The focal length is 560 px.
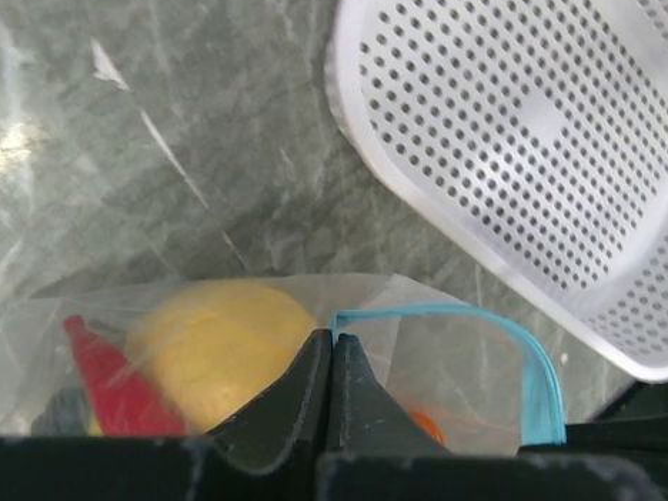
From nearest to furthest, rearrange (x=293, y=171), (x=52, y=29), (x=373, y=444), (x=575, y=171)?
(x=373, y=444) < (x=52, y=29) < (x=293, y=171) < (x=575, y=171)

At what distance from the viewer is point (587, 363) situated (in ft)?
1.497

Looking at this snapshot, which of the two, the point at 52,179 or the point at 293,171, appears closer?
the point at 52,179

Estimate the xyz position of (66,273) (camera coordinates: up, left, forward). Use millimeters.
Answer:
(-12, 138, 295)

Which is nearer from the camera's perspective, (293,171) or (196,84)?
(196,84)

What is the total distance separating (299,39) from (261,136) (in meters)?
0.057

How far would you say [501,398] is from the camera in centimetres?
43.3

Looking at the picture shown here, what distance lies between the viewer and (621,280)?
43.8 centimetres

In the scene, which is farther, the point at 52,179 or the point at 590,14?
the point at 590,14

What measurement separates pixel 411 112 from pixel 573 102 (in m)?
0.131

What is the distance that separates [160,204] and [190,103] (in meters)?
0.056

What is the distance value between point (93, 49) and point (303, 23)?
109 mm

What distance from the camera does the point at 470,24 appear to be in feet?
1.138

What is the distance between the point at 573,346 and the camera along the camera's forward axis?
446 millimetres

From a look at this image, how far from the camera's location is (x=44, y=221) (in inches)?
11.27

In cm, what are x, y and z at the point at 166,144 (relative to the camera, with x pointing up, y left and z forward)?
(5.5, 8.8, 30.1)

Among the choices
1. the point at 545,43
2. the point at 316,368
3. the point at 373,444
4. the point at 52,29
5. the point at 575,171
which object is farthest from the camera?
the point at 575,171

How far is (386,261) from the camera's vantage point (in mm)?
364

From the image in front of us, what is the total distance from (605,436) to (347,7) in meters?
0.187

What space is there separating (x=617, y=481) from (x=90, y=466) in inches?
1.21

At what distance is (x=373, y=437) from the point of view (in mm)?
79

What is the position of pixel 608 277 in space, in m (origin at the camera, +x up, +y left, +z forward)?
(-0.022, -0.221, 0.437)

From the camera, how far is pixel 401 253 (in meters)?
0.367
